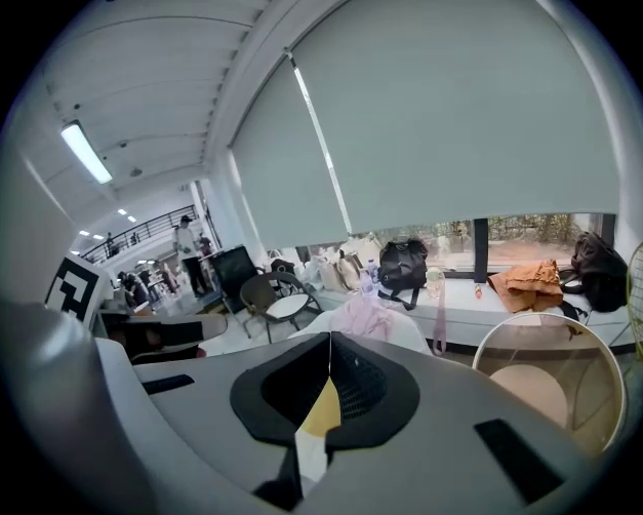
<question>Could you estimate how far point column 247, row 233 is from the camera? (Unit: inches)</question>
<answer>88.7 in</answer>
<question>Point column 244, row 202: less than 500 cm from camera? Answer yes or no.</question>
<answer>Yes</answer>
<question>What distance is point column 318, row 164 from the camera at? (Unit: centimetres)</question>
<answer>105.8 cm</answer>
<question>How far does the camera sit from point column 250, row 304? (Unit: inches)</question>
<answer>45.5 in</answer>
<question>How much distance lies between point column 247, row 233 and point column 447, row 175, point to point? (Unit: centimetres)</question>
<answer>242.5 cm</answer>
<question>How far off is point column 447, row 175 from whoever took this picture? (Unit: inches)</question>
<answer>21.9 in</answer>
